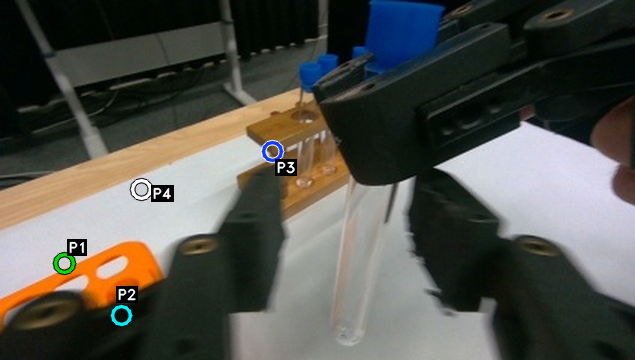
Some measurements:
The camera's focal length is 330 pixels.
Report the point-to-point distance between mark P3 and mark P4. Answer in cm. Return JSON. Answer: {"value_cm": 16.9}
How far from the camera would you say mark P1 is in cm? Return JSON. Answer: {"value_cm": 25.8}
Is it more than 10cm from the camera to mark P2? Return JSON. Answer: {"value": false}
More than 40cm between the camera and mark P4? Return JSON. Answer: {"value": false}
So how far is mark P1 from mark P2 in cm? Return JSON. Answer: {"value_cm": 25.4}
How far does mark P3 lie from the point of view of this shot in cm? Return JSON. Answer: {"value_cm": 24.1}
